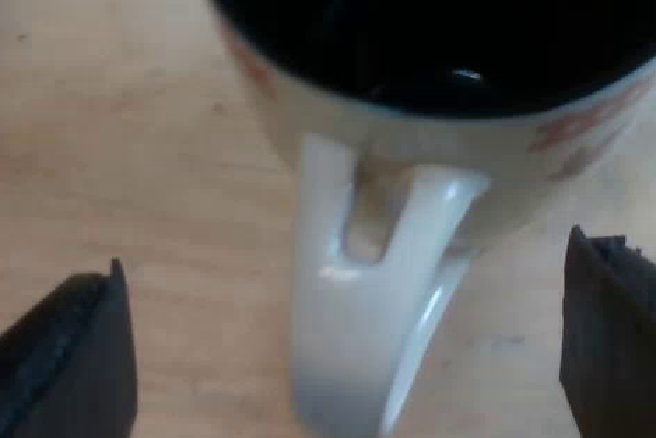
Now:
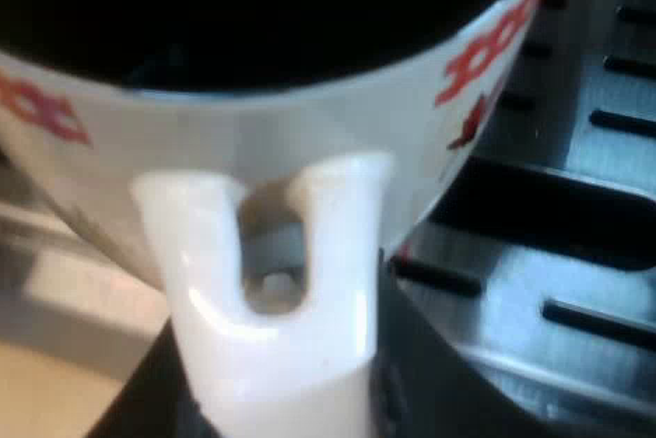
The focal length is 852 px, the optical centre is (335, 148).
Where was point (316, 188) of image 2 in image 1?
moved
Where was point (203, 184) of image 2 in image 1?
moved
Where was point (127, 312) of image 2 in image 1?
out of view
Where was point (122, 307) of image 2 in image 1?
out of view
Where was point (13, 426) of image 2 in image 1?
out of view
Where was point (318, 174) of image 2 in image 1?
moved
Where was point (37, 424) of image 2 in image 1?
out of view
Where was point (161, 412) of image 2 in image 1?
on the gripper
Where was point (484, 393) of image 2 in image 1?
on the gripper
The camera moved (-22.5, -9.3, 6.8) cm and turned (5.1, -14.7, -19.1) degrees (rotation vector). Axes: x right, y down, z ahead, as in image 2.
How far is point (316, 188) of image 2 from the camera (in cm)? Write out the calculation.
In image 1: it moved, so can't triangulate
Estimated depth ≈ 9.0 cm
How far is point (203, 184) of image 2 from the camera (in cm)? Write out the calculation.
In image 1: it moved, so can't triangulate
Estimated depth ≈ 8.9 cm
